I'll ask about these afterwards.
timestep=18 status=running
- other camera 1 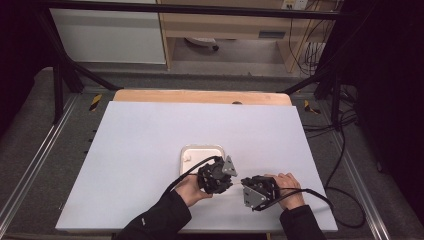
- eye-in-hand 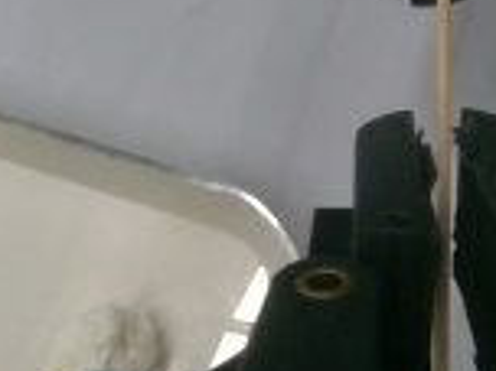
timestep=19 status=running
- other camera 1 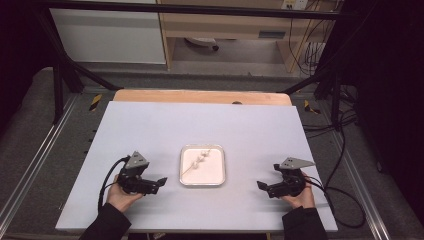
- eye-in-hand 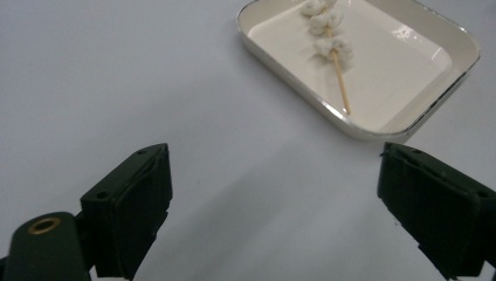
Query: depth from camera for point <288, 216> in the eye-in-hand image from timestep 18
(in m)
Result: I'd estimate 0.173 meters.
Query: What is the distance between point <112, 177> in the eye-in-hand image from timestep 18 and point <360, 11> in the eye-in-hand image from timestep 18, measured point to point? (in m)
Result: They're about 0.076 meters apart.
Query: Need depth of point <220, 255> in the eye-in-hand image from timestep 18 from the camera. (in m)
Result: Around 0.172 meters.
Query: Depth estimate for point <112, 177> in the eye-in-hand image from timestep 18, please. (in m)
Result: Point <112, 177> in the eye-in-hand image from timestep 18 sits about 0.173 meters away.
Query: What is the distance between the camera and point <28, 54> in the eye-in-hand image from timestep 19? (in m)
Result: Around 0.184 meters.
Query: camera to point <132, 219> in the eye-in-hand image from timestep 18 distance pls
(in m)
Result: 0.179 meters from the camera.
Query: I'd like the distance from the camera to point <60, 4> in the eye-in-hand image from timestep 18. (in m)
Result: Point <60, 4> in the eye-in-hand image from timestep 18 sits about 0.202 meters away.
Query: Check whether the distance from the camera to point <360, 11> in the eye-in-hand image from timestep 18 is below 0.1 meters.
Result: nope
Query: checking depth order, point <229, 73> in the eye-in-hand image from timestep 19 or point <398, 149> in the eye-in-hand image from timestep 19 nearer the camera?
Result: Point <398, 149> in the eye-in-hand image from timestep 19 is nearer.
